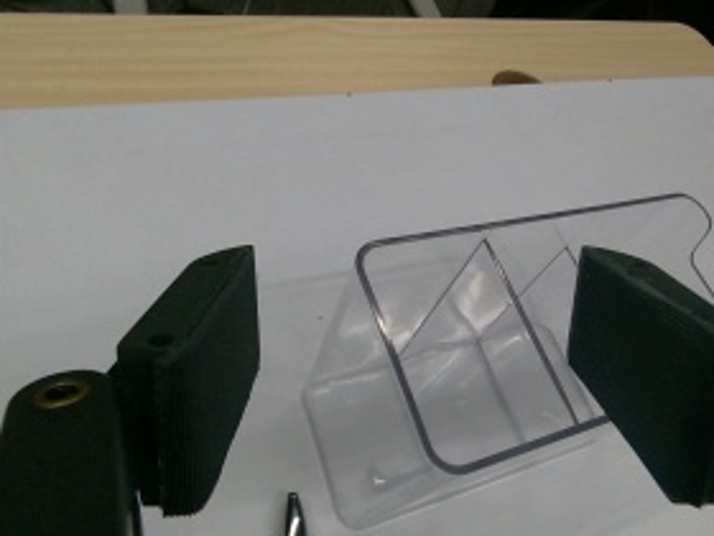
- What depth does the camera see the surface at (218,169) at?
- 276 mm
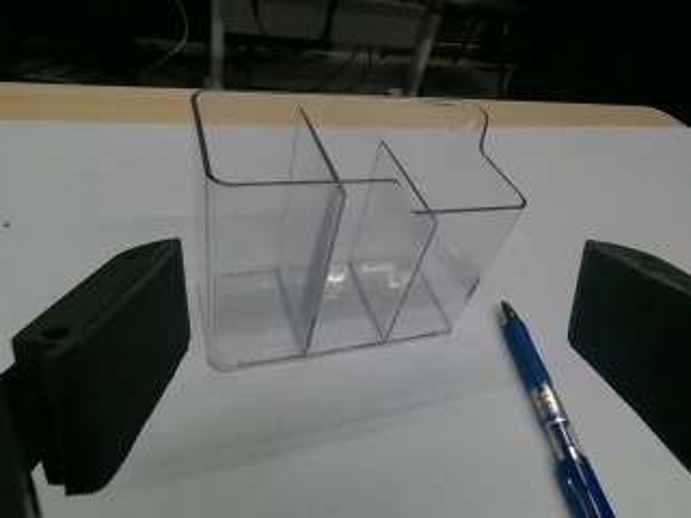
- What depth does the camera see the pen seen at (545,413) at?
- 216 mm
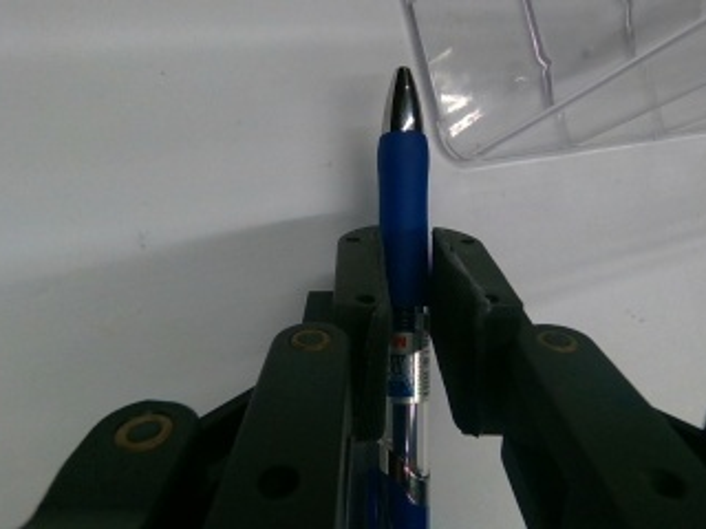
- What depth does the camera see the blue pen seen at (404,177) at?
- 96 mm
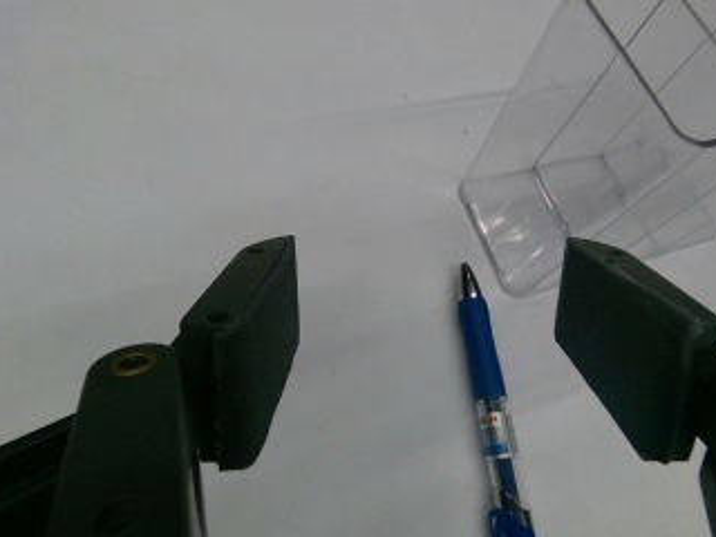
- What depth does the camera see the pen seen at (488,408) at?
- 170 mm
